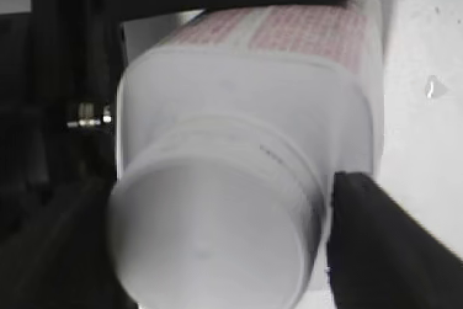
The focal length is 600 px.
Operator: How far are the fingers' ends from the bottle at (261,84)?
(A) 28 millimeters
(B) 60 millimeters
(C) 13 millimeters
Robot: A
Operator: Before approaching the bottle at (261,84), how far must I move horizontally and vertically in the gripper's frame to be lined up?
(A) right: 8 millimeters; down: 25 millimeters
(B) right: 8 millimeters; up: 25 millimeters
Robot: B
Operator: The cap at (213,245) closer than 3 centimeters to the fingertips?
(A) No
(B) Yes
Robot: B
